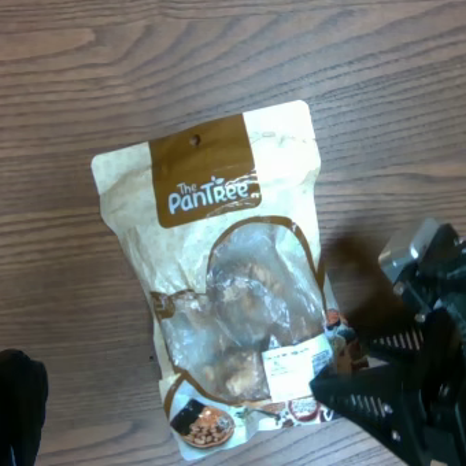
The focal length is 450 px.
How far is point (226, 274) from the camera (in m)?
0.301
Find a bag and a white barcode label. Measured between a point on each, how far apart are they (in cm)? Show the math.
Bag: pixel (221, 274), depth ≈ 30.0 cm
White barcode label: pixel (289, 368), depth ≈ 30.1 cm
Offset across the image ≈ 7.8 cm
Depth offset = 30.1 - 30.0 = 0.1 cm
Distance = sqrt(offset across the image^2 + depth offset^2) = sqrt(7.8^2 + 0.1^2) = 7.8 cm
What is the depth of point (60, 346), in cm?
32.2
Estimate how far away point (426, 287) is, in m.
0.235
